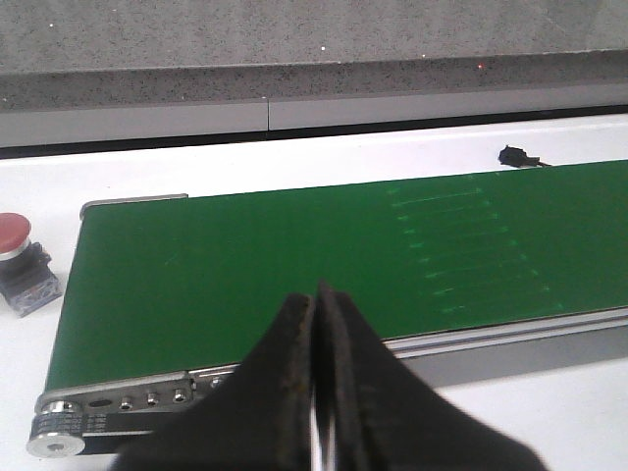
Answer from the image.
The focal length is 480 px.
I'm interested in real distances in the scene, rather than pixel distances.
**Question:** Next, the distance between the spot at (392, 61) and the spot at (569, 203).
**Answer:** 23cm

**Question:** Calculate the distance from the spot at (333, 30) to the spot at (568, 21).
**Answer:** 31cm

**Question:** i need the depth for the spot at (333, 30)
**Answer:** 56cm

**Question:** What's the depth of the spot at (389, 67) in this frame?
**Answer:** 52cm

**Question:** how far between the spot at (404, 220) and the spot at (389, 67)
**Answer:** 22cm

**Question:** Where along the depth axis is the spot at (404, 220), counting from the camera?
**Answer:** 37cm

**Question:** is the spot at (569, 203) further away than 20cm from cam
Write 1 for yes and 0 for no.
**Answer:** 1

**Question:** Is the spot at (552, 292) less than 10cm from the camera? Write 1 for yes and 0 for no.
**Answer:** 0

